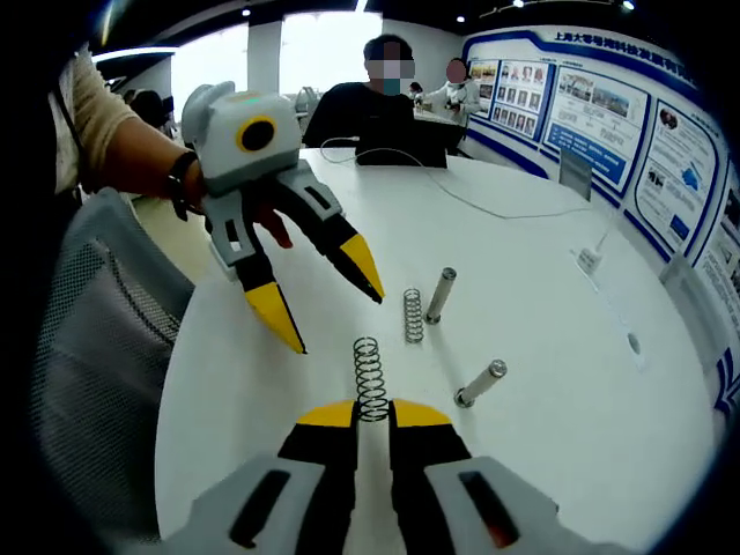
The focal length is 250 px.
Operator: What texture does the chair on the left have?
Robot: Grey mesh
Operator: Say how much deeper the surface at (364, 148) sits than the surface at (516, 355).
Robot: About 29.7cm.
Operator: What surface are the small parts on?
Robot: A white table
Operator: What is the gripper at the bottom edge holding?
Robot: It is holding a metal coil spring between its fingertips.
